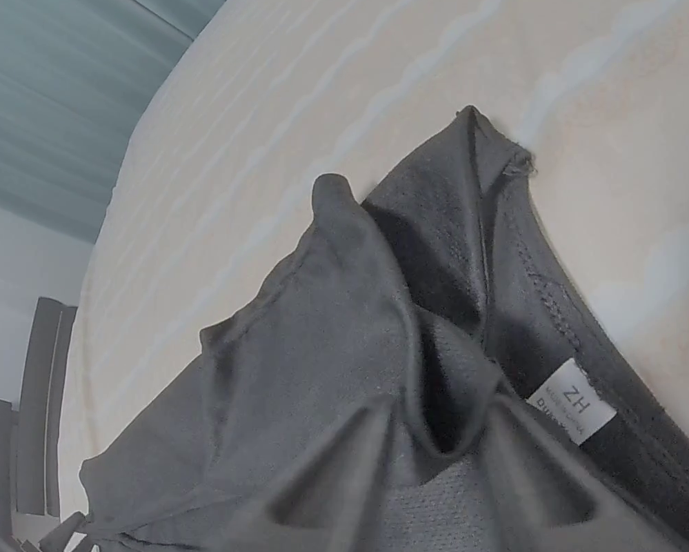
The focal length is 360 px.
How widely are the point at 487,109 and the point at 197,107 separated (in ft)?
1.678

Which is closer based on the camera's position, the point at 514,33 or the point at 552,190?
the point at 552,190

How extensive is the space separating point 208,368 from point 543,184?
223 millimetres

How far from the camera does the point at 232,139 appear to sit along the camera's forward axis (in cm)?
33.2

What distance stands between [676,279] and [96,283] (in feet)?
3.180

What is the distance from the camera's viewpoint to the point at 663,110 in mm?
77

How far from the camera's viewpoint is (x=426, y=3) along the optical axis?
0.584 ft

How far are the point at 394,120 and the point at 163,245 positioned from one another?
12.85 inches

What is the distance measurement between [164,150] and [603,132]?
2.207 feet

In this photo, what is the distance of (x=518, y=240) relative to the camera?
0.108 meters

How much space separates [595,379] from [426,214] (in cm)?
8.8

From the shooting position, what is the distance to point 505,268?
11.2cm

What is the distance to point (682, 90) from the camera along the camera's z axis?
0.072 metres

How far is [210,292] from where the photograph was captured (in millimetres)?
268

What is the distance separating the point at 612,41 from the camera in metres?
0.092

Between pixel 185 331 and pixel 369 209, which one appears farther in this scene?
pixel 185 331

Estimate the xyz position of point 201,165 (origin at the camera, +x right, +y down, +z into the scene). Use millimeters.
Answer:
(-160, -114, 376)

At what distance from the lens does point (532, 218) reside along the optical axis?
10.6 centimetres

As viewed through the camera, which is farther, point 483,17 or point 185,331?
point 185,331

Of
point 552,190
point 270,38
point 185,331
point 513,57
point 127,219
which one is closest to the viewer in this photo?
point 552,190

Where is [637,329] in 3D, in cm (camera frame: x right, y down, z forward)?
(7.9, 1.8, 7.8)

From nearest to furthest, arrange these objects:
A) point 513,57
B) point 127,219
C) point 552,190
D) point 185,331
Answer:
point 552,190, point 513,57, point 185,331, point 127,219

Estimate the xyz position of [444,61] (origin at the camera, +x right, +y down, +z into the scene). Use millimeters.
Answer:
(47, -107, 154)
